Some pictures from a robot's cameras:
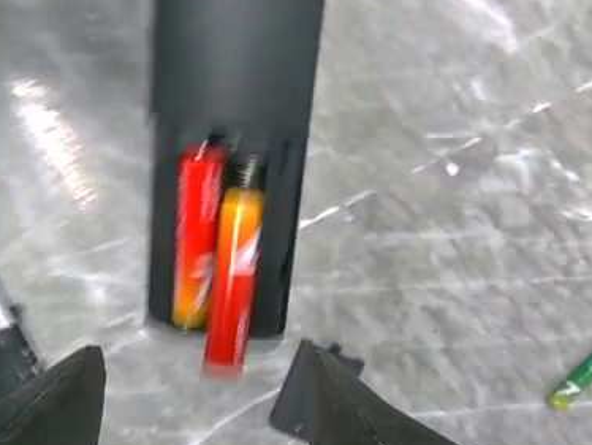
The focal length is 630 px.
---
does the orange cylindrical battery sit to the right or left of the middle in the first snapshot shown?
left
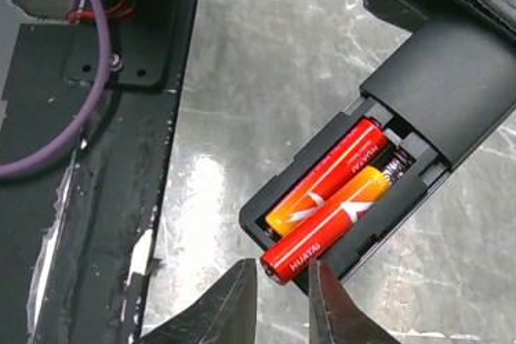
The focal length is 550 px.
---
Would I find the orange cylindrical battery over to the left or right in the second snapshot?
right
